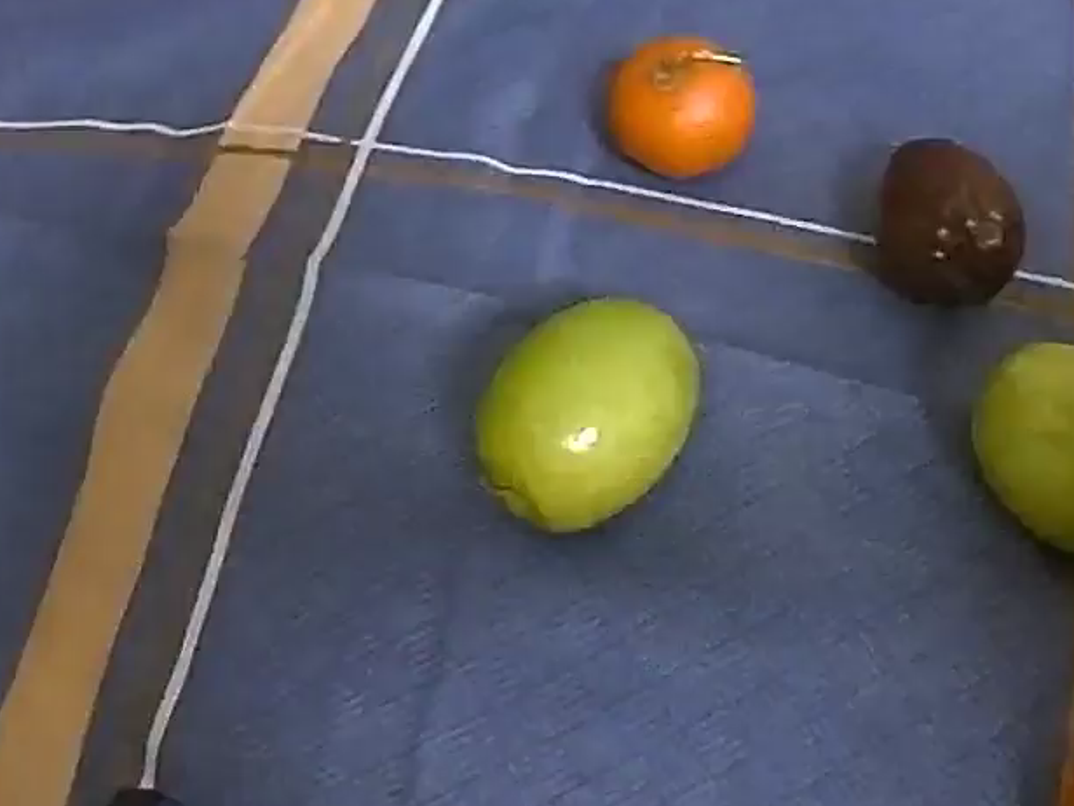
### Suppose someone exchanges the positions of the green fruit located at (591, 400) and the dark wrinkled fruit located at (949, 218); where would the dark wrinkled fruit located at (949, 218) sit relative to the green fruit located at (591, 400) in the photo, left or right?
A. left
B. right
A

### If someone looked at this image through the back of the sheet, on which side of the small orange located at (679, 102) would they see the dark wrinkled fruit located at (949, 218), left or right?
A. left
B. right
A

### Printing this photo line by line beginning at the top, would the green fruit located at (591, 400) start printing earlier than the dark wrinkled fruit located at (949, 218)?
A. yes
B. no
B

